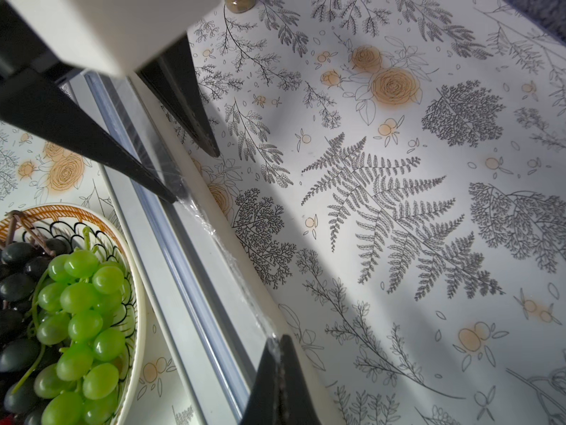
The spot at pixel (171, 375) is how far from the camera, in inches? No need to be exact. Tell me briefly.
The spot at pixel (171, 375) sits 7 inches from the camera.
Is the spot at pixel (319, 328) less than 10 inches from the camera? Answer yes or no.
Yes
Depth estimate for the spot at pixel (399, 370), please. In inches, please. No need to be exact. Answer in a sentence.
The estimated depth of the spot at pixel (399, 370) from the camera is 6 inches.
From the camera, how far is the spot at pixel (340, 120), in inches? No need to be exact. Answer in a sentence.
Seen from the camera, the spot at pixel (340, 120) lies at a depth of 9 inches.
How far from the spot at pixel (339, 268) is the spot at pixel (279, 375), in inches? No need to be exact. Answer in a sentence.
A string stretched from the spot at pixel (279, 375) to the spot at pixel (339, 268) would measure 5 inches.
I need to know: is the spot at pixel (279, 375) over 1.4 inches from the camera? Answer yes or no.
Yes
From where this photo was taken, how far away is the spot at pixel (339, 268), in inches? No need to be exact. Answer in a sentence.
The spot at pixel (339, 268) lies at roughly 7 inches from the camera.
